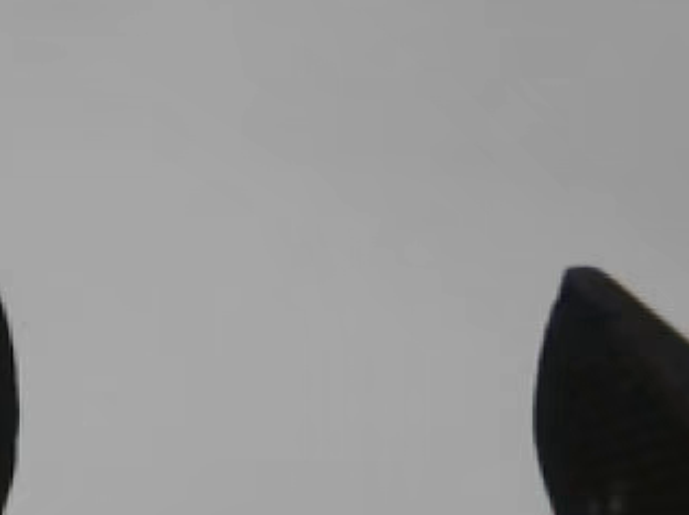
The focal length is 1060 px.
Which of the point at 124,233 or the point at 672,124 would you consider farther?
the point at 672,124

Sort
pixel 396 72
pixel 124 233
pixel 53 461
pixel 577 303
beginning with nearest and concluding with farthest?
pixel 577 303
pixel 53 461
pixel 124 233
pixel 396 72

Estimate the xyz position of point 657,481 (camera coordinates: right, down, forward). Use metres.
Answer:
(0.027, 0.019, 0.098)

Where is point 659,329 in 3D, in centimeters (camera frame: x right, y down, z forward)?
(3.1, 0.7, 11.0)

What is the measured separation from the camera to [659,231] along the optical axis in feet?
1.36

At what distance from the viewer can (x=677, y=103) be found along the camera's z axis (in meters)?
0.45

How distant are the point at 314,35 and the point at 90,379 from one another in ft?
0.57

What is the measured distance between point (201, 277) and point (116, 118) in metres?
0.08

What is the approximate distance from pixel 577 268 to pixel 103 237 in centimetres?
17.4

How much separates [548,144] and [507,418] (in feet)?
0.39

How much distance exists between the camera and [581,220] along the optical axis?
0.41 meters

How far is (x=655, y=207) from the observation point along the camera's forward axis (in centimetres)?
42.1

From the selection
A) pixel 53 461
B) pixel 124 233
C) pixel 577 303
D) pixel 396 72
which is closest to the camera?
pixel 577 303

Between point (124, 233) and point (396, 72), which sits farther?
point (396, 72)

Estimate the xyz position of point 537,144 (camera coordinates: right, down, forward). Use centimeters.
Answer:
(7.8, -4.5, 42.9)

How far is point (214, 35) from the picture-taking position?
17.31 inches

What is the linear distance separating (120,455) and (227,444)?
0.113 feet

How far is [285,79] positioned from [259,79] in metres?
0.01

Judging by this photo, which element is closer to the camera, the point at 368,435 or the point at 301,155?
the point at 368,435

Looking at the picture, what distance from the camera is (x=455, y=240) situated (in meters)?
0.40

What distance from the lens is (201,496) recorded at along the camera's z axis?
1.138ft

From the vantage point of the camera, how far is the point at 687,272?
407mm

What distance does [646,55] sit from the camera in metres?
0.46
